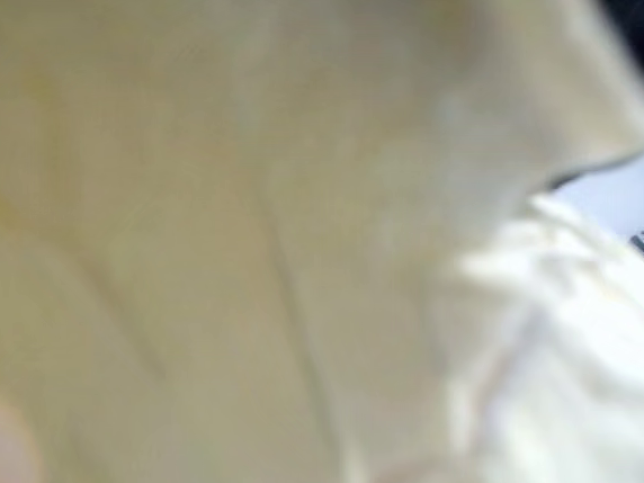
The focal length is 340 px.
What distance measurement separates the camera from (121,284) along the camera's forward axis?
0.511ft

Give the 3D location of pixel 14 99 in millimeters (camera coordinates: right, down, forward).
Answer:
(-126, -58, 139)

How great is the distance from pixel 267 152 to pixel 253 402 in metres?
0.13

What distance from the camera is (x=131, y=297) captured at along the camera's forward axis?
0.514ft

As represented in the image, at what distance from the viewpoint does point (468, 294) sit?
187 millimetres

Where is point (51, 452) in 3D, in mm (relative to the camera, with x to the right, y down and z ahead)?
(-115, 90, 140)

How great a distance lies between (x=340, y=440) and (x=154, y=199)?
14.9cm

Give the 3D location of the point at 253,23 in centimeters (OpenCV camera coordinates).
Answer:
(-3.3, -10.6, 16.9)

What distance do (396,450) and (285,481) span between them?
0.06m

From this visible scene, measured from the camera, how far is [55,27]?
0.14m

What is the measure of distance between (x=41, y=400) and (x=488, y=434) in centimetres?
21.0

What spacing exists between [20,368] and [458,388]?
205 mm

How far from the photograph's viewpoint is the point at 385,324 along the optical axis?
0.18 metres

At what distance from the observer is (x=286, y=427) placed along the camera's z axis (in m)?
0.17

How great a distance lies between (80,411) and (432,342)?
173 millimetres

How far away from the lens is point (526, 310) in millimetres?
182

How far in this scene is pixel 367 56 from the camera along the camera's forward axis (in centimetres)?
14.0

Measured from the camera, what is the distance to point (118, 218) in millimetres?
156
